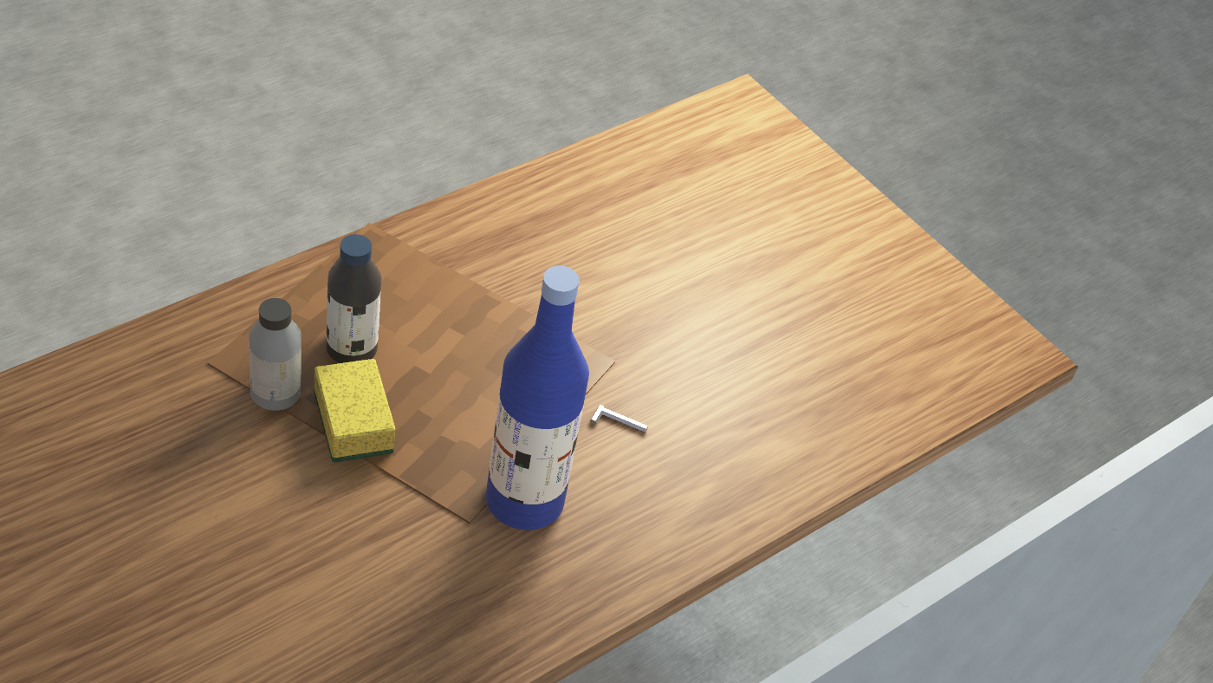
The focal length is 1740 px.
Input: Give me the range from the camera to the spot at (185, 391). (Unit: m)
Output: It's about 1.70 m away.
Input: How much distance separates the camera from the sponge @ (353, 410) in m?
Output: It's roughly 1.66 m from the lens.
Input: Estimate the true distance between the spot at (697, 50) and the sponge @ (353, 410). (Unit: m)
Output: The distance is about 1.79 m.
